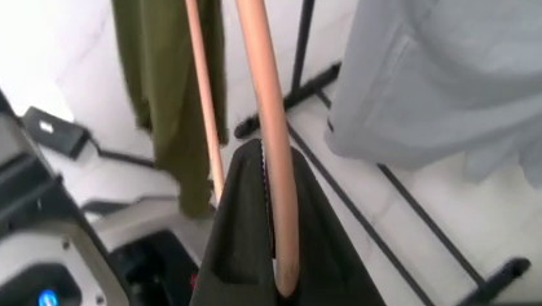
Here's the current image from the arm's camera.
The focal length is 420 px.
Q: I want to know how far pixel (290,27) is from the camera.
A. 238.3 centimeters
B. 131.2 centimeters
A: B
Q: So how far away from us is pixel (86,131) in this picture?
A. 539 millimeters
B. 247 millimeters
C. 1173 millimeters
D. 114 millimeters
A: C
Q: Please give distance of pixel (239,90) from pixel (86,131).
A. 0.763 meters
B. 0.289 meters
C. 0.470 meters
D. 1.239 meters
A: C
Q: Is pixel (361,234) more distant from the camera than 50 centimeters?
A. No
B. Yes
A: B
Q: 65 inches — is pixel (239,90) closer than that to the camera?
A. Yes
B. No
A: A
